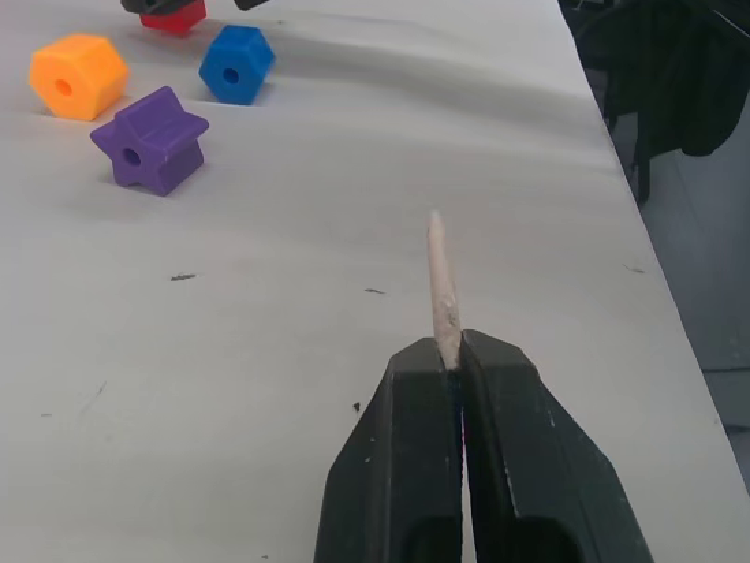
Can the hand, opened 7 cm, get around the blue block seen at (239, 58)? Yes.
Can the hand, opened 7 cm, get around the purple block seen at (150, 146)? Yes.
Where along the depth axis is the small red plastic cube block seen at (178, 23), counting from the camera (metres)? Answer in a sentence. From the lens, the small red plastic cube block seen at (178, 23) is about 0.309 m away.
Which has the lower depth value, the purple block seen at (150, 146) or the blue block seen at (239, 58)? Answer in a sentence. Between the purple block seen at (150, 146) and the blue block seen at (239, 58), the one closer to the camera is the purple block.
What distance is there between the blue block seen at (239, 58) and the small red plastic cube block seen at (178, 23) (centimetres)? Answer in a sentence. The Euclidean distance from the blue block seen at (239, 58) to the small red plastic cube block seen at (178, 23) measures 9.3 cm.
